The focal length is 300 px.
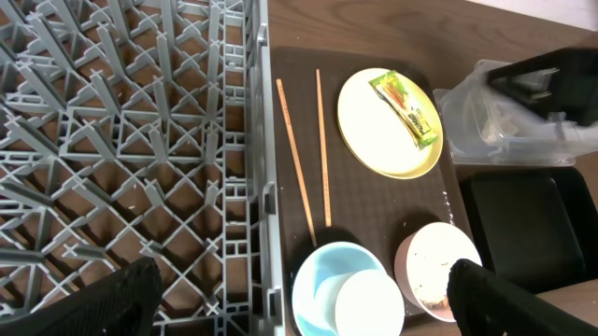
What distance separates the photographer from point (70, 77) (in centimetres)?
34.3

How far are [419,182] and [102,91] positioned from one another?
1.402ft

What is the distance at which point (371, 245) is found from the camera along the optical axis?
411 mm

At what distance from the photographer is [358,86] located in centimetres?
47.9

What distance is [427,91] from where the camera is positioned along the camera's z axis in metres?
0.529

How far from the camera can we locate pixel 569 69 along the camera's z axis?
0.257 meters

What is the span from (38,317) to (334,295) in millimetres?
274

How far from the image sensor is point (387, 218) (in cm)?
43.1

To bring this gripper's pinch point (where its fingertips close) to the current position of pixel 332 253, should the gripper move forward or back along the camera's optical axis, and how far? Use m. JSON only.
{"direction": "forward", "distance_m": 0.259}

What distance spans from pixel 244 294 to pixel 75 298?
0.962ft

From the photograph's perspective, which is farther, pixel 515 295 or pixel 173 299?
pixel 173 299

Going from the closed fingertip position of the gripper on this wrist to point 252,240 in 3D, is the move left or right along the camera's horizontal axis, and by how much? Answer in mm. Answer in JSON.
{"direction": "left", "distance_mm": 55}

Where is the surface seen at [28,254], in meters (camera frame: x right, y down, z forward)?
(-0.250, 0.079, 0.276)

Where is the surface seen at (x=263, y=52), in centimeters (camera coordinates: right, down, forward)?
(-4.1, -12.8, 33.5)

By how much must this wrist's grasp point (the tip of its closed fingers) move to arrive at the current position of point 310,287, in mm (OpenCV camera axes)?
(12, 108, 268)

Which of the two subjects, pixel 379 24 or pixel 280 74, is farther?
pixel 379 24

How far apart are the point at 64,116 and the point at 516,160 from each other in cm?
68.1

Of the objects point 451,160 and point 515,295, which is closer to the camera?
point 515,295

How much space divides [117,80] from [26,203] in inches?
6.58

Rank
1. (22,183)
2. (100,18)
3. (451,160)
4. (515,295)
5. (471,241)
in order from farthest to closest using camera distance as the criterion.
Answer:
(451,160) > (471,241) > (100,18) > (22,183) > (515,295)

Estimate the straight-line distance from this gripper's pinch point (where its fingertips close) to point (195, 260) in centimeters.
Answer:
27.0

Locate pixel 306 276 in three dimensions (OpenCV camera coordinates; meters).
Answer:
(0.005, 0.126, 0.354)

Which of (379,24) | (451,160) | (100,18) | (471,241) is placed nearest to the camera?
(100,18)

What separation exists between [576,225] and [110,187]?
746 millimetres

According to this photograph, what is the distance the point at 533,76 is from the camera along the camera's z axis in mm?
291

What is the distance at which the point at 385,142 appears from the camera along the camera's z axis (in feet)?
1.538

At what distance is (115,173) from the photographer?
0.336m
